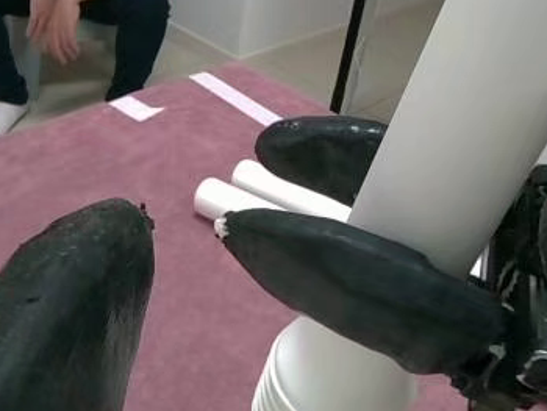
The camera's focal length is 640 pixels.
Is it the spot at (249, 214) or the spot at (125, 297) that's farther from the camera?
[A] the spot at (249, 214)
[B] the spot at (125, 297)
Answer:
[A] the spot at (249, 214)
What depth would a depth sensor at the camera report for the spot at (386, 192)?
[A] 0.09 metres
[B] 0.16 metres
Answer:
[B] 0.16 metres
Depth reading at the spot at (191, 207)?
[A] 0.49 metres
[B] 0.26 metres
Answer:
[A] 0.49 metres
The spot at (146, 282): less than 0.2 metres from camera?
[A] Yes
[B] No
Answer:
[A] Yes
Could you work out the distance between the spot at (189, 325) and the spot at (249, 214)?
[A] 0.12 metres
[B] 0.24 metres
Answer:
[B] 0.24 metres
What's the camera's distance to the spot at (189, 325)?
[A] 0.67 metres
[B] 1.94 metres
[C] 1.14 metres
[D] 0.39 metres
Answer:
[D] 0.39 metres
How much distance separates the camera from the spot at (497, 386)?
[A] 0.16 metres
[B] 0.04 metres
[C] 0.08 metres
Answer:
[A] 0.16 metres
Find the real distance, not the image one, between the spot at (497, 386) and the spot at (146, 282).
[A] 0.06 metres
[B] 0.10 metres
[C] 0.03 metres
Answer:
[B] 0.10 metres
